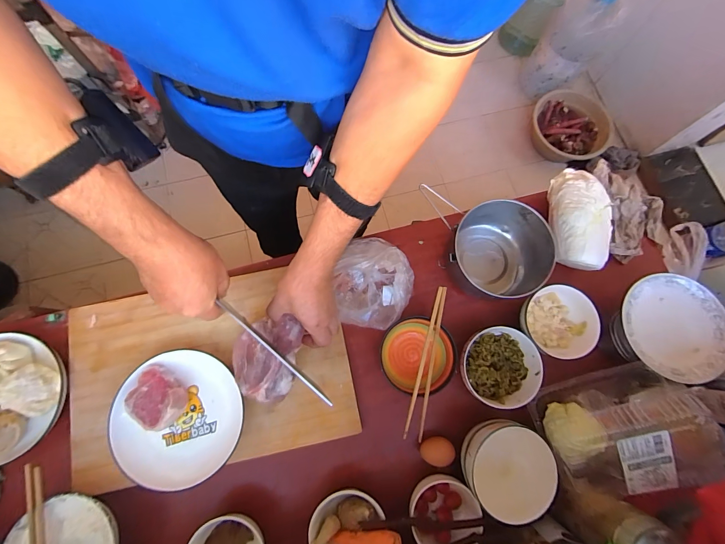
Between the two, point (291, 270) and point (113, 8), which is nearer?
point (113, 8)

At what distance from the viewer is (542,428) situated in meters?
0.50

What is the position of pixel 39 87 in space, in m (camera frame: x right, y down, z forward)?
(-0.227, -0.130, 0.228)

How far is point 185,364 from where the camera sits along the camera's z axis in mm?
538

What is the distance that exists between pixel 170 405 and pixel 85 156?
0.38m

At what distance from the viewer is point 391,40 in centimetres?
27.5

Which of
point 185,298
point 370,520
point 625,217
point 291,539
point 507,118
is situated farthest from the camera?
point 507,118

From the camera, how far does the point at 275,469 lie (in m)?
0.56

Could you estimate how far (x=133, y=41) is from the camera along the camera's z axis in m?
0.23

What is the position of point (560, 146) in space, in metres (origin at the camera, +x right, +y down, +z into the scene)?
(0.893, -0.564, 1.463)

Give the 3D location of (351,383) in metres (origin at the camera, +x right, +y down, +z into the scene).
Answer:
(-0.019, 0.188, 0.549)

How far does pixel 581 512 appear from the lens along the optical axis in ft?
1.49

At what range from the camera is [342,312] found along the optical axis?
0.52 m

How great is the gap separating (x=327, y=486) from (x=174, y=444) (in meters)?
0.26

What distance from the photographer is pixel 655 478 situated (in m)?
0.41

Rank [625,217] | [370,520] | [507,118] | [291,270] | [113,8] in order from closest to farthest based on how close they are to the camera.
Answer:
[113,8]
[291,270]
[370,520]
[625,217]
[507,118]

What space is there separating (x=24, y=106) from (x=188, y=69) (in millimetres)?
113

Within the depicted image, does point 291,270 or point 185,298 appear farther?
point 291,270

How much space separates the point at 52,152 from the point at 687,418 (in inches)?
27.97

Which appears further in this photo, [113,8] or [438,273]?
[438,273]

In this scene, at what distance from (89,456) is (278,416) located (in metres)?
0.30

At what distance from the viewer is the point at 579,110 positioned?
1526 mm

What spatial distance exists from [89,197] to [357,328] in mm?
434
